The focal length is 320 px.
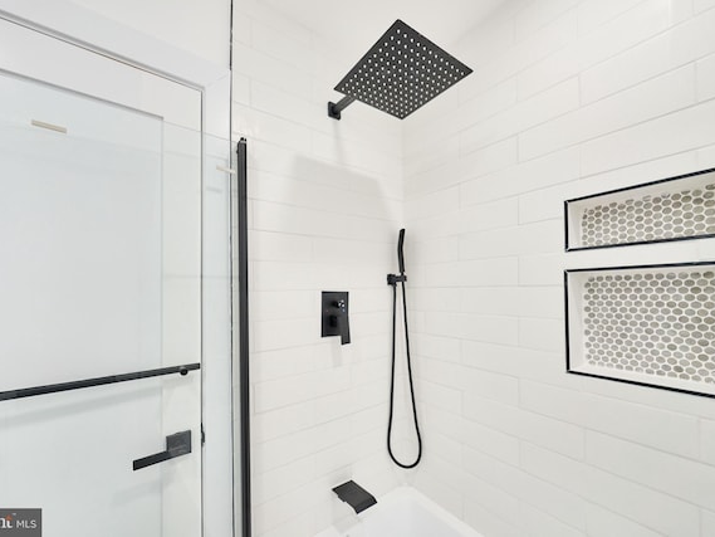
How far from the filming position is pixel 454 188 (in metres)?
1.50

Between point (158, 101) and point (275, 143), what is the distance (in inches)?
16.6

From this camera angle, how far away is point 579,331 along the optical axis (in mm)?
1122

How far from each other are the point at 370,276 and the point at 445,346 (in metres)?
0.50

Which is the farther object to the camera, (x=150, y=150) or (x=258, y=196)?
(x=258, y=196)

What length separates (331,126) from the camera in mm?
1497

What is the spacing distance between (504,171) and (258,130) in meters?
1.02

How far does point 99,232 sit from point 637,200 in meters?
1.62

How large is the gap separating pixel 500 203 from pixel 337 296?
2.65 feet

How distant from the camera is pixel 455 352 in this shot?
1.49 m

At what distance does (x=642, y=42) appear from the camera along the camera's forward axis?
96cm

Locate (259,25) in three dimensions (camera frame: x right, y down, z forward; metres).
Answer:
(-0.40, -0.99, 1.29)

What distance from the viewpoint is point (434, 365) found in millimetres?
1585

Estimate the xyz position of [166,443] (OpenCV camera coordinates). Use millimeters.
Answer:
(-589, 538, 972)

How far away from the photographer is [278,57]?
1342 mm

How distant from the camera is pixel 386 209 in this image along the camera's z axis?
5.54 feet

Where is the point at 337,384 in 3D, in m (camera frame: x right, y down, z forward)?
(-0.09, 0.53, 1.46)

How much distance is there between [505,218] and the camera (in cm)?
129

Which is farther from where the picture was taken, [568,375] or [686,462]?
[568,375]

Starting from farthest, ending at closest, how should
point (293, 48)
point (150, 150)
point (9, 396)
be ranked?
1. point (293, 48)
2. point (150, 150)
3. point (9, 396)

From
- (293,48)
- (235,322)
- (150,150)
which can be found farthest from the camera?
(293,48)

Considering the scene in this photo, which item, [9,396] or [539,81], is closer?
[9,396]

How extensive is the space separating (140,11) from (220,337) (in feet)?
3.65
